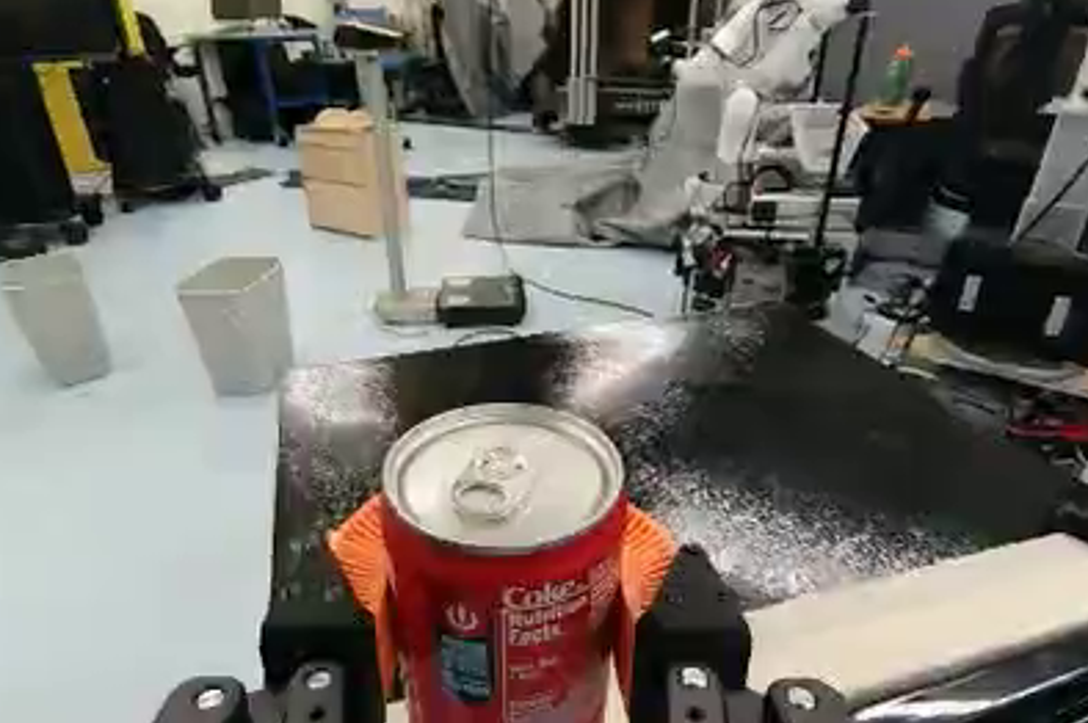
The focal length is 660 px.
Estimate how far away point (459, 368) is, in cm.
54.6
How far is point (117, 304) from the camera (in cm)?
290.3
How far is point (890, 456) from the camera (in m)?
0.416
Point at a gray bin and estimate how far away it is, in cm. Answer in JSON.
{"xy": [238, 304], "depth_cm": 196.6}
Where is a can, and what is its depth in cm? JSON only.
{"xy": [501, 492], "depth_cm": 14.5}
